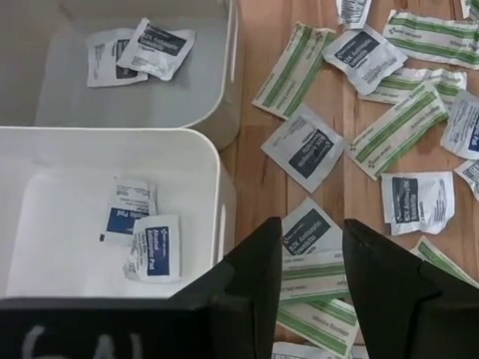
**Is the gripper currently to the right of the white tray at 66,215, so that it must move left?**
Yes.

**Would moving the gripper 30 centimetres in its pointing direction leave it still before the white tray at 66,215?**
No.

